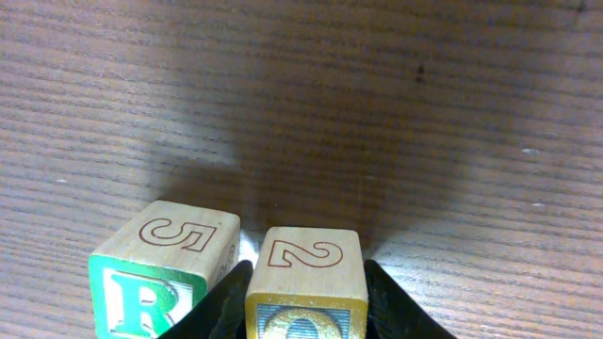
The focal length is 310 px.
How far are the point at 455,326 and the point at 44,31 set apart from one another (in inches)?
6.24

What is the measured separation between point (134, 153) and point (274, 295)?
0.06 meters

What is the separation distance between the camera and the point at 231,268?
0.312ft

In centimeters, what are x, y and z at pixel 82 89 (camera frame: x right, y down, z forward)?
(-6.5, -2.3, 8.9)

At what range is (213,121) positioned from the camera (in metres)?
0.09

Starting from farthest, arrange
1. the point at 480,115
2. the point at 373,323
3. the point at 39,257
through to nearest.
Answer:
the point at 39,257 > the point at 480,115 > the point at 373,323

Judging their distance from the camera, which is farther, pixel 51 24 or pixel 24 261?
pixel 24 261

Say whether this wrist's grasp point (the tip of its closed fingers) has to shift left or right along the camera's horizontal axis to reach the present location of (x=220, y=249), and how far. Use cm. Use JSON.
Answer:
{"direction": "left", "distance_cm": 2.2}

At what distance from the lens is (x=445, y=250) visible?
9.8 cm

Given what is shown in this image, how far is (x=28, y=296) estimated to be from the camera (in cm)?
12.0

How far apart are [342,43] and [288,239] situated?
0.06 m

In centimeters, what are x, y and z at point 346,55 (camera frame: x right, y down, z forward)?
(1.1, -3.0, 8.0)

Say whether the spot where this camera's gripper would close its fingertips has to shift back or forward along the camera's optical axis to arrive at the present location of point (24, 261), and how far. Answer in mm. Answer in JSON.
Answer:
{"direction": "forward", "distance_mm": 18}

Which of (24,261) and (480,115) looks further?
(24,261)

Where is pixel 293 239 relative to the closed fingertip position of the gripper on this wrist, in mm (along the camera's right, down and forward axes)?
(-2, -13, -5)

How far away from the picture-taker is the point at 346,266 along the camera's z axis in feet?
0.26

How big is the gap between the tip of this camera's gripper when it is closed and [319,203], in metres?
0.02

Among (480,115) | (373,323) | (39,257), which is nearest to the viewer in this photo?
(373,323)

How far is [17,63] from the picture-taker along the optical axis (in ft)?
0.29

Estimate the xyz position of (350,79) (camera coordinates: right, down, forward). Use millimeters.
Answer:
(12, -24, 82)

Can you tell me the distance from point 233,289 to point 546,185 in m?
0.09

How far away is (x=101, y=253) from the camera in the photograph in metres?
0.07

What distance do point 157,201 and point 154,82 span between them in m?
0.04

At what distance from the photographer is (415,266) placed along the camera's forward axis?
10.1 centimetres

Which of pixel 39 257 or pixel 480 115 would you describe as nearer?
pixel 480 115

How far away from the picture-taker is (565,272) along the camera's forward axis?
0.319 ft

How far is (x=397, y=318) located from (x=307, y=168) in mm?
46
